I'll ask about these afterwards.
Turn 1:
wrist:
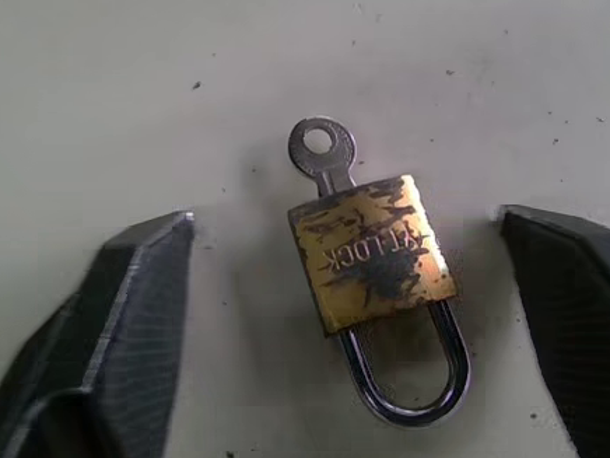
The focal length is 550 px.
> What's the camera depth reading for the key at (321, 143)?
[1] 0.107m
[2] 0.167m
1
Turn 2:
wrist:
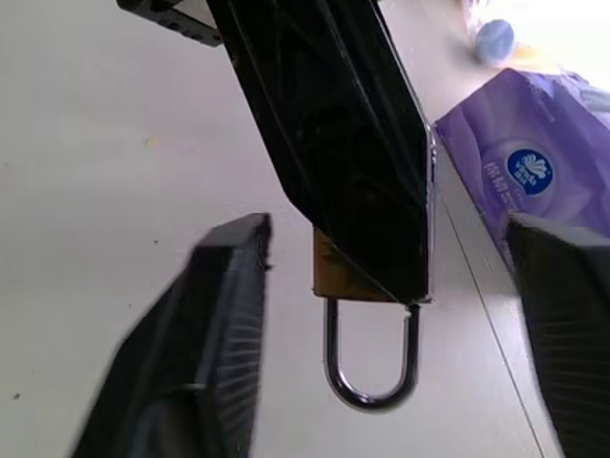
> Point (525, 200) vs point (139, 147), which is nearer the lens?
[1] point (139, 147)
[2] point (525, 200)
1
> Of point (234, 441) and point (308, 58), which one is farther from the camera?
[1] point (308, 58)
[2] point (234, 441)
1
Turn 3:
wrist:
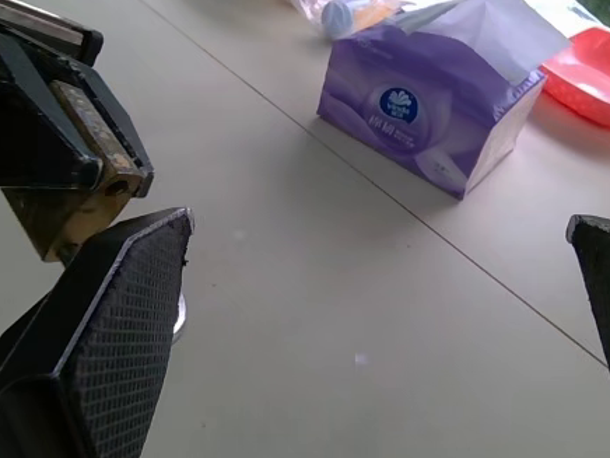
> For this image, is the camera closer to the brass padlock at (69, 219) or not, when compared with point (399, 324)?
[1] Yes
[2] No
1
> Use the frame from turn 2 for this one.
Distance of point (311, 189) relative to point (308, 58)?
0.024m
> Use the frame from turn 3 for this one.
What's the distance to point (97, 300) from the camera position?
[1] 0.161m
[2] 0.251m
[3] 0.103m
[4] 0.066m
4
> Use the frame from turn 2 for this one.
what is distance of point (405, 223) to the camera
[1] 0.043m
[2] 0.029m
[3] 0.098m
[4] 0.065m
3
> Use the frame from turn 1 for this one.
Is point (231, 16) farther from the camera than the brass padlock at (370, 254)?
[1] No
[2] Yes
2
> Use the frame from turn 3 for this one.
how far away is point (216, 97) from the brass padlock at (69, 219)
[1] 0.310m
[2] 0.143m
1
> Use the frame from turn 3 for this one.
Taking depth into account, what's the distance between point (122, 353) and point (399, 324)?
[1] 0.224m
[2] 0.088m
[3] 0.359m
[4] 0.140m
1
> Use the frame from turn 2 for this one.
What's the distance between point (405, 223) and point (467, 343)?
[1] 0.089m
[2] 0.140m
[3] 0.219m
3
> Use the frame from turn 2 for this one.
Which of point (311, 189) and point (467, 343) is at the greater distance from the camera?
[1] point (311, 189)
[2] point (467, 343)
2
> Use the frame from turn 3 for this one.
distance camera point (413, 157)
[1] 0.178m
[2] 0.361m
2
